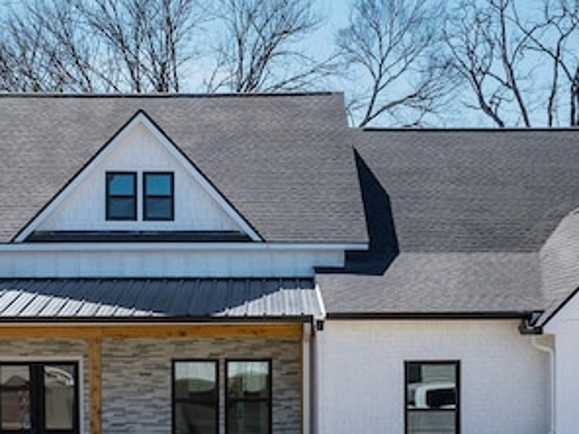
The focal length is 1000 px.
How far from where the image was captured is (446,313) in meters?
16.0

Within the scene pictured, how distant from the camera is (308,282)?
59.8 feet

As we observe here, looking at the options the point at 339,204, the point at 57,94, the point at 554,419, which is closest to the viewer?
the point at 554,419

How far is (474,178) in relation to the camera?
21.4 m

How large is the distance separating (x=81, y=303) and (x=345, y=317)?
14.5 feet

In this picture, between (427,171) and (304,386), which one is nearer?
(304,386)

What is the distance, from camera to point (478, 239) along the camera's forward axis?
1936cm

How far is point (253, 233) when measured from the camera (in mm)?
18610

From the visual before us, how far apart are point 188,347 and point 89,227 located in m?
2.93

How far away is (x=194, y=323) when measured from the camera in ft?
52.4

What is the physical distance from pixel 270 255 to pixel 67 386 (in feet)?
14.8

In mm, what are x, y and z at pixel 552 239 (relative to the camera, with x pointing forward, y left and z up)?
(19153, -4987, -430)

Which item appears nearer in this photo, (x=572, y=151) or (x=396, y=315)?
(x=396, y=315)

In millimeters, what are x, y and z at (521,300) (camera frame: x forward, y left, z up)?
(16614, -3818, -1374)

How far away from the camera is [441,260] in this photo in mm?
18476

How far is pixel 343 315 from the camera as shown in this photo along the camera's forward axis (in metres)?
15.9

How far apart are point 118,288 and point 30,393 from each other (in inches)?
110

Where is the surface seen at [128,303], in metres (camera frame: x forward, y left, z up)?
(16.68, 2.71, -1.46)

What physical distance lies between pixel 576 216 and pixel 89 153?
32.2 feet

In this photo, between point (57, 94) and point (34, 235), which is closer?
point (34, 235)

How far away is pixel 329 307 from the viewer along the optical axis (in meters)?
16.1

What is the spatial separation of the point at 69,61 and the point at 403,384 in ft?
93.7

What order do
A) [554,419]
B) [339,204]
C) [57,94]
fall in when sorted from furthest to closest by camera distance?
[57,94]
[339,204]
[554,419]
